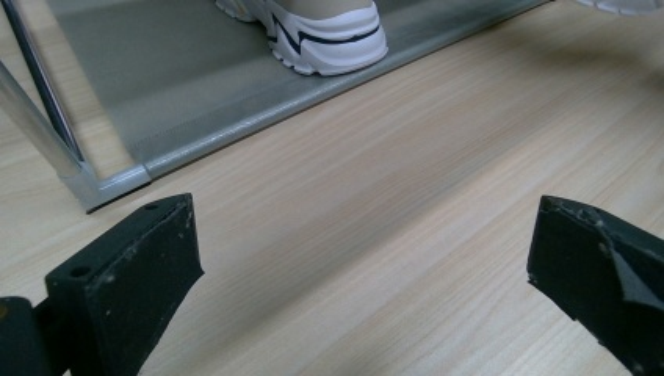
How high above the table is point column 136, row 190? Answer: ~0.0 cm.
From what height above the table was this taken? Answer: ~16.7 cm.
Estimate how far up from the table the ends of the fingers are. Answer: ~7.0 cm.
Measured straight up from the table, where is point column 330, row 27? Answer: ~3.8 cm.
